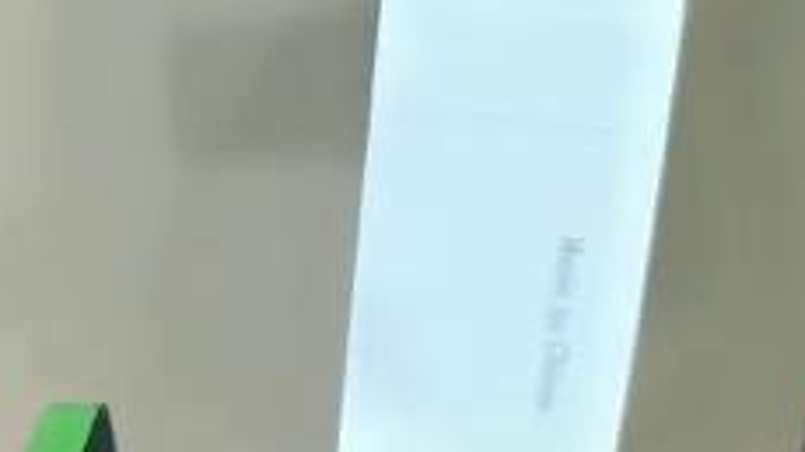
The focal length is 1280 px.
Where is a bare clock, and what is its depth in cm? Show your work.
Location: (512, 254)
Edge pixels: (357, 243), (646, 274)
Size in pixels = sqrt((646 - 357)**2 + (274 - 243)**2) = 291 px
Actual size ~ 4.6 cm
Depth = focal length * actual size / size in pixels = 1280 * 4.6 / 291 = 20.2 cm
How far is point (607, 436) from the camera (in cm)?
20.7
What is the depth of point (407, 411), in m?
0.20
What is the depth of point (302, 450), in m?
0.28
